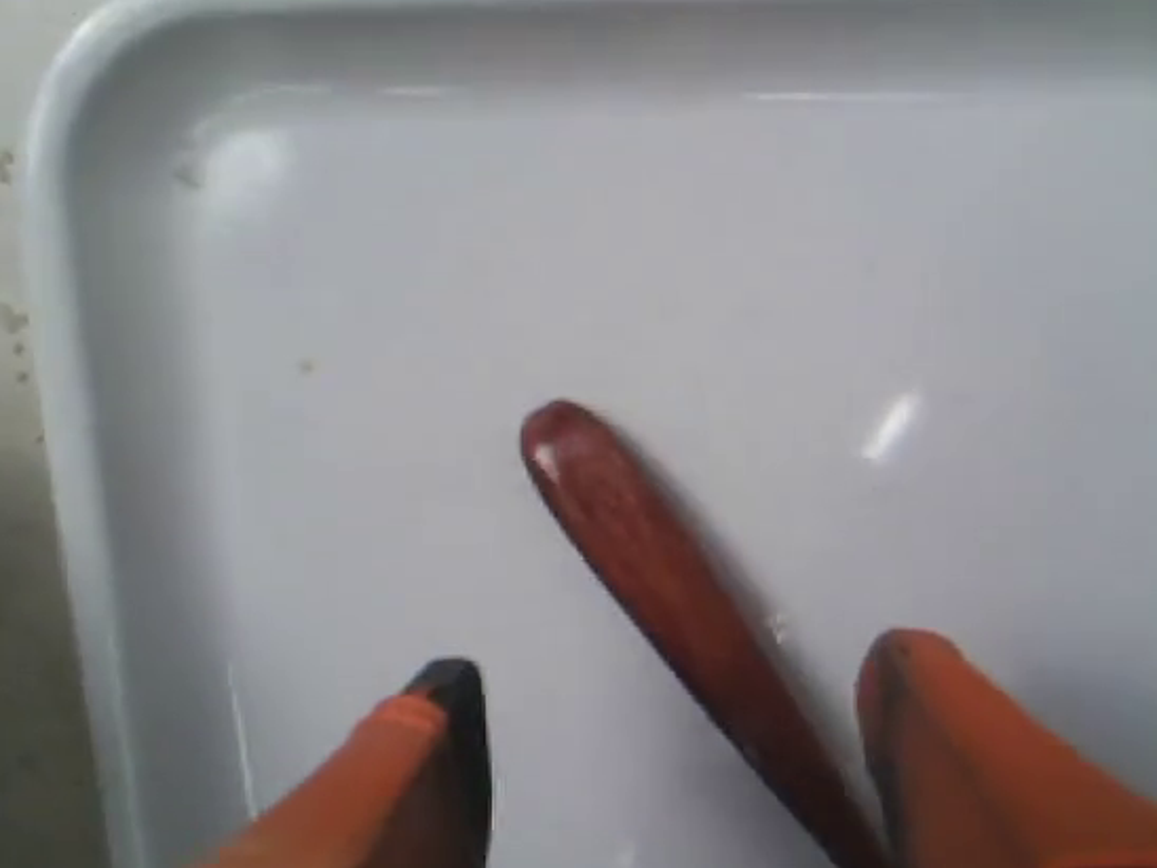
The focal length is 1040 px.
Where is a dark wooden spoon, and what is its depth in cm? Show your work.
Position in the image: (594, 482)
Opposite edges: (707, 715), (774, 668)
Span in pixels = sqrt((774 - 707)**2 + (715 - 668)**2) = 82 px
Real span ~ 1.2 cm
Distance from the camera = focal length * real span / span in pixels = 1040 * 1.2 / 82 = 15.2 cm
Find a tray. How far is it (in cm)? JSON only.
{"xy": [959, 281], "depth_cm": 15.0}
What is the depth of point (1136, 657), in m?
0.161
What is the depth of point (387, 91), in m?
0.144
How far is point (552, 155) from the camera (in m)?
0.148
